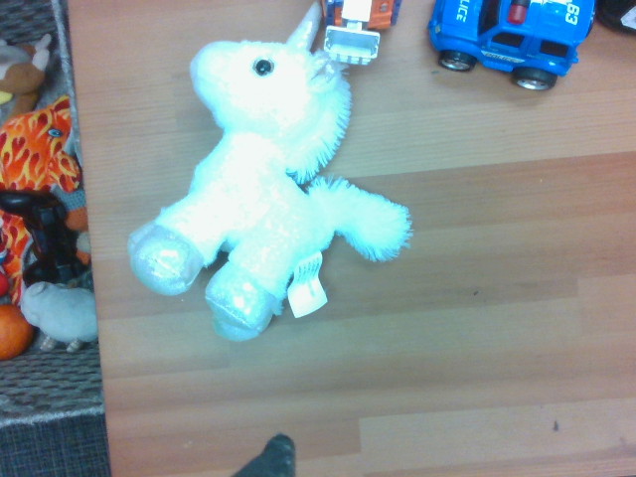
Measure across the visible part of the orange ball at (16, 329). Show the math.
Real span ≈ 7.2 cm
Edges: (16, 306), (16, 356)
Span in pixels = 356 − 306 = 50 px
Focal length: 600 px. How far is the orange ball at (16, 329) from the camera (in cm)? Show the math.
Distance from the camera = focal length × real span ÷ span in pixels = 600 × 7.2 ÷ 50 = 86.4 cm
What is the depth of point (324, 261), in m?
0.449
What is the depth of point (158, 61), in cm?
46.3
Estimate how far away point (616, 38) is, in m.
0.451
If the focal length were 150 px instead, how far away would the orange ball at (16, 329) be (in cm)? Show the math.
Distance from the camera = focal length × real span ÷ span in pixels = 150 × 7.2 ÷ 50 = 21.6 cm
